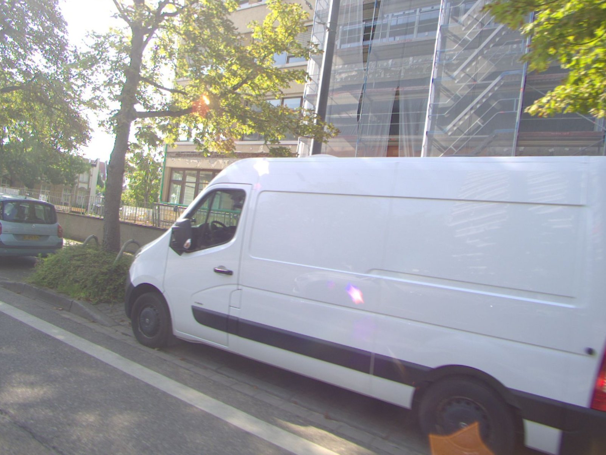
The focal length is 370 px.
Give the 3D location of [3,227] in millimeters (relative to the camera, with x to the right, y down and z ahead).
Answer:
(-6511, 4, 7927)

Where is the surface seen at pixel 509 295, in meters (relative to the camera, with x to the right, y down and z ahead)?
(1.56, 0.50, 2.86)

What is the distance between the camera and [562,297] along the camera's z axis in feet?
8.90

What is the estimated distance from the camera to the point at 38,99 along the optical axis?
38.0 ft

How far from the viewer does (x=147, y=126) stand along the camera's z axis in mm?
6766

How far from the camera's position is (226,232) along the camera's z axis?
416cm

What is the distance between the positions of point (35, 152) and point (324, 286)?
2317 inches

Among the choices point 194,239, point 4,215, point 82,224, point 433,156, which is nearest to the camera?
point 433,156

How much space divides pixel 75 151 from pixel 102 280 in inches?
405

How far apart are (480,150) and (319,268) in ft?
5.51

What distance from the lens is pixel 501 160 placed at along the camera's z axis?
3053 millimetres

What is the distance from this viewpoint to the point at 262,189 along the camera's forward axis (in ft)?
13.1

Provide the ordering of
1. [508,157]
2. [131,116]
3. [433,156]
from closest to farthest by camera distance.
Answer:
[508,157] < [433,156] < [131,116]

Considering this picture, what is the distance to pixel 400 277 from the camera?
10.6ft

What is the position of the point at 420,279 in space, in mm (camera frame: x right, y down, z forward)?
(988, 423, 3165)

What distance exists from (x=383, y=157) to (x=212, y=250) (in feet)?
6.88

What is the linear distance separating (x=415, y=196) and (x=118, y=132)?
5.85 metres

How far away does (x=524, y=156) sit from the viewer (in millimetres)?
2987

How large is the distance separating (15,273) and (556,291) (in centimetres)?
931

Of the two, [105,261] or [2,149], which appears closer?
[105,261]

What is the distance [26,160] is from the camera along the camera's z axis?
40.5 meters

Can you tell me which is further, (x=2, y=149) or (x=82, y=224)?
(x=2, y=149)

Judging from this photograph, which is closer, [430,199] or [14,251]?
[430,199]
